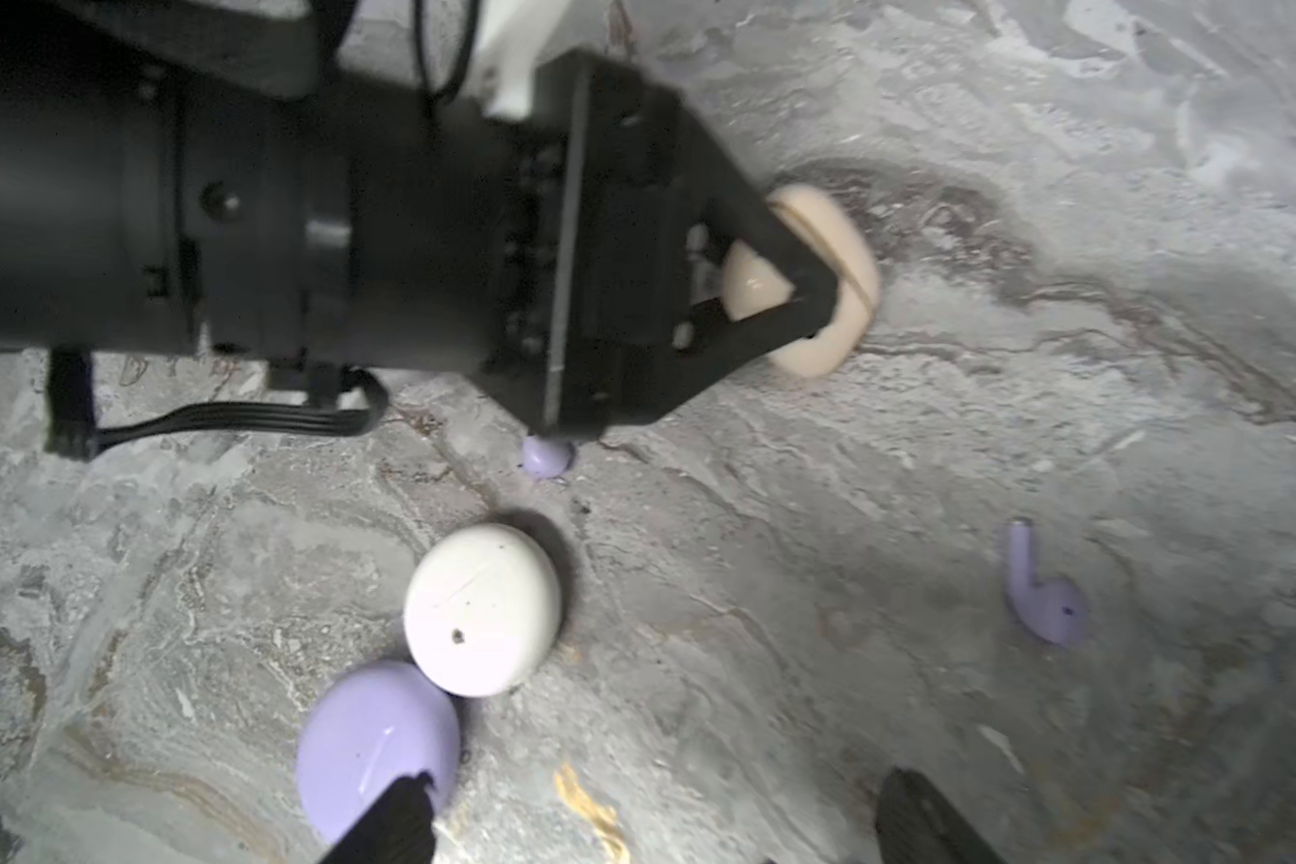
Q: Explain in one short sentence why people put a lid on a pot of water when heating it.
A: A lid traps heat and steam, so the water boils faster.
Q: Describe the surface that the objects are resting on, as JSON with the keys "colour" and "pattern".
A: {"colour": "grey", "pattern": "marble-like with brownish veins"}
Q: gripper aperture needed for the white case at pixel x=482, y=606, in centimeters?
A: Approx. 4.8 centimeters.
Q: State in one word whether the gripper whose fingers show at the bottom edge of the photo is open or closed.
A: Open
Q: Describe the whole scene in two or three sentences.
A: A black robot arm reaches in from the left, with its gripper at a rounded beige case. A rounded white case and a rounded lavender case sit together at the lower left, and a lavender earbud lies on the right. Another small lavender object is partly hidden beneath the arm, and two dark gripper fingers show at the bottom edge.
